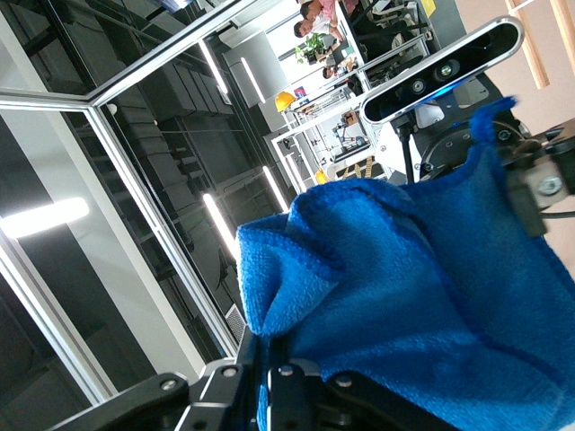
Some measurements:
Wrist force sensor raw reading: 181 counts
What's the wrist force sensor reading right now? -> The wrist force sensor reads 181 counts.
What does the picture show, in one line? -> A robot's gripper at a blue cloth in a tilted view of an indoor workspace, with a sensor camera and ceiling lights visible.
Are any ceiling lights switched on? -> Yes, several long tube lights are lit.
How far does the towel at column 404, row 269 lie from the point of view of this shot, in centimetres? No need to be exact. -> around 14 centimetres
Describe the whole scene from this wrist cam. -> A black gripper at the bottom of the frame is up against a bright blue cloth, with a silver-framed camera mounted on a robot behind it. The view is tilted, showing a dark open ceiling with long tube lights and white-framed glass panels. Farther back there are people and shelving with assorted items in what looks like a workspace.
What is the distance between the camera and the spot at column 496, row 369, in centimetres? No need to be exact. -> around 13 centimetres
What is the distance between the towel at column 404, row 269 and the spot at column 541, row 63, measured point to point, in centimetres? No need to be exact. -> around 55 centimetres
